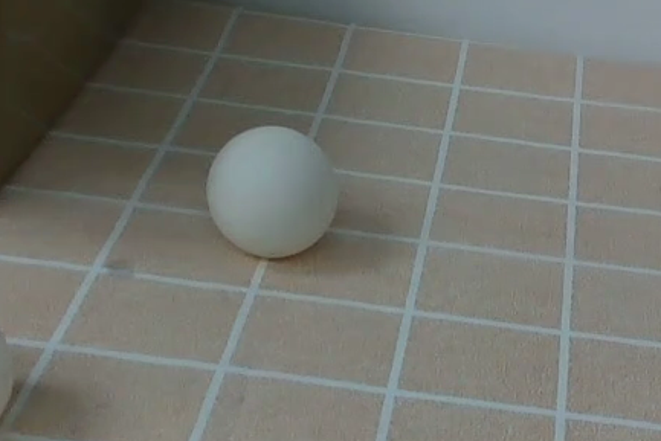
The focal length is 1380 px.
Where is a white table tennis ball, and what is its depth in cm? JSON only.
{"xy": [275, 183], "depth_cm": 41.5}
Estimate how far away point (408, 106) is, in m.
0.534
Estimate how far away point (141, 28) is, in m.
0.564
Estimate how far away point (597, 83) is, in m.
0.567
